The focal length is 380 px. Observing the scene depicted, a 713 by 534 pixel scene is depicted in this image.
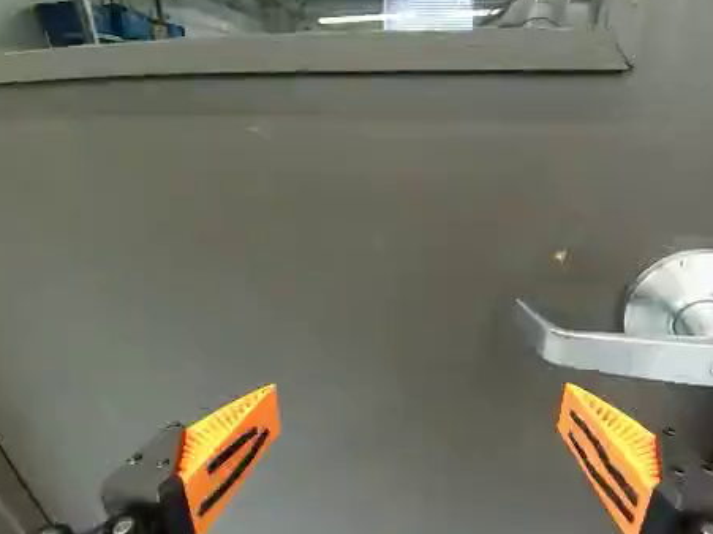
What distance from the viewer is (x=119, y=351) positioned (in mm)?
430

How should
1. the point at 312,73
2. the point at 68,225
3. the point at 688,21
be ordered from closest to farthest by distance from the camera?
the point at 688,21 < the point at 312,73 < the point at 68,225

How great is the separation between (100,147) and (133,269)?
0.344ft

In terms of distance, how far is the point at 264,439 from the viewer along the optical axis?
17.6 centimetres

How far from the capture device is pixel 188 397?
0.423 metres

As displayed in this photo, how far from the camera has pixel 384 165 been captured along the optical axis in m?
0.278

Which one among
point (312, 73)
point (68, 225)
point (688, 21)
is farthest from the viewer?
point (68, 225)

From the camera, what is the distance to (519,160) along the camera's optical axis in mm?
246

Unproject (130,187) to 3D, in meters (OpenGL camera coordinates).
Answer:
(-0.186, 0.064, -0.354)

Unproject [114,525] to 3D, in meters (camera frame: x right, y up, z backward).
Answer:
(-0.065, -0.070, -0.104)

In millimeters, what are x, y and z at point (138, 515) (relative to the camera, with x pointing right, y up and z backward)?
(-61, -71, -108)

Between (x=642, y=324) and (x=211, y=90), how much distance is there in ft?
1.153

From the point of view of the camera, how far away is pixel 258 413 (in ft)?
0.551

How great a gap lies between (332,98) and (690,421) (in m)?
0.370

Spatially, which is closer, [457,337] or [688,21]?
[688,21]

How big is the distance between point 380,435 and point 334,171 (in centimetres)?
24.9

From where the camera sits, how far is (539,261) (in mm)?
260

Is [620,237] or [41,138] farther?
[41,138]

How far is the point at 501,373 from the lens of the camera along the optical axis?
0.972ft

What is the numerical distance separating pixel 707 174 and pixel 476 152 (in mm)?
143

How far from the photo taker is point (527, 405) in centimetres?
29.7

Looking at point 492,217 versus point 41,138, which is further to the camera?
point 41,138

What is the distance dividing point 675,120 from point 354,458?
389mm
